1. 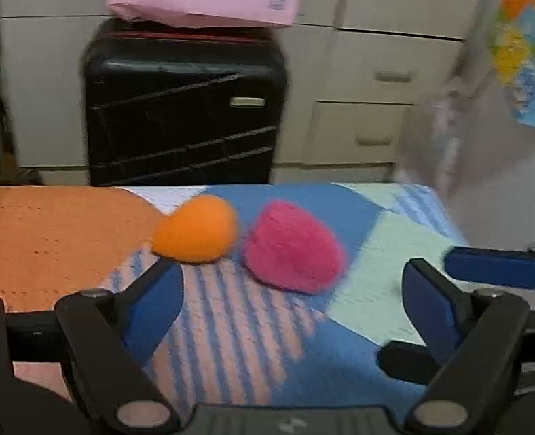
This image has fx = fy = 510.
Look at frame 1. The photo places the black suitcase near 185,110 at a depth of 81 cm.
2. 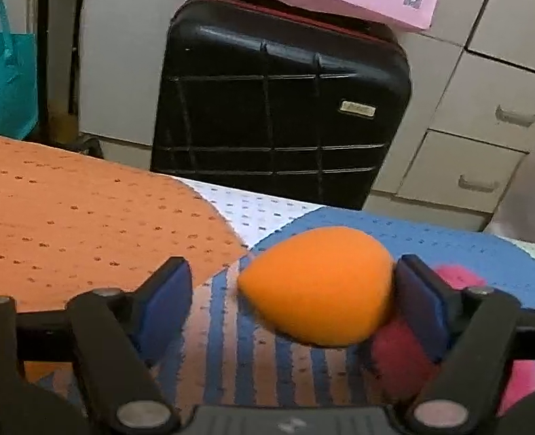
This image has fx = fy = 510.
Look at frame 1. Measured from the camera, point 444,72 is 115 cm away.
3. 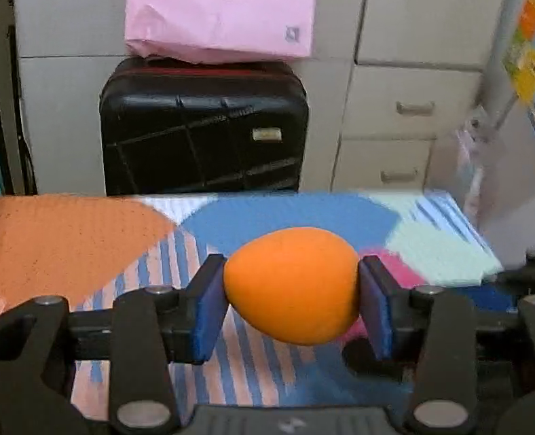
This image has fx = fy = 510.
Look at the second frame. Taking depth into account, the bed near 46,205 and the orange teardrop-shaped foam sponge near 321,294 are 11 cm apart.
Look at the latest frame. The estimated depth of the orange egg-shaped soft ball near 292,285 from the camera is 14 cm.
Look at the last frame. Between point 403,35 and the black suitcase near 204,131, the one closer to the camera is the black suitcase near 204,131.
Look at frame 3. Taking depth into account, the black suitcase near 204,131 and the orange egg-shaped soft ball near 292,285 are 70 cm apart.
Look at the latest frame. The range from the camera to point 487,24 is 102 cm.
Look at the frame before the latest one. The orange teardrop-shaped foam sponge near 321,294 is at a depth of 14 cm.
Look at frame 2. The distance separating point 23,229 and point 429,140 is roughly 94 cm.
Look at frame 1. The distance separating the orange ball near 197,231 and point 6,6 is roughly 81 cm.
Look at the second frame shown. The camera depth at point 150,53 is 87 cm.
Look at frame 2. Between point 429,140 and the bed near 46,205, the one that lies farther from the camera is point 429,140.
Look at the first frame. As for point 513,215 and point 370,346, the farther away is point 513,215.
